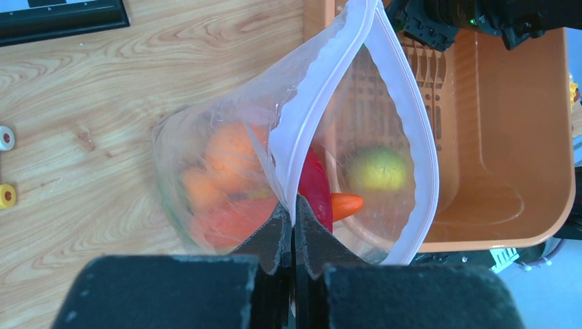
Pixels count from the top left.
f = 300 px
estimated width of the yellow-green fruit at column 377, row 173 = 0.028 meters.
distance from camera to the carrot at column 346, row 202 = 0.200 meters.
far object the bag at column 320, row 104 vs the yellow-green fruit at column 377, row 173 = The yellow-green fruit.
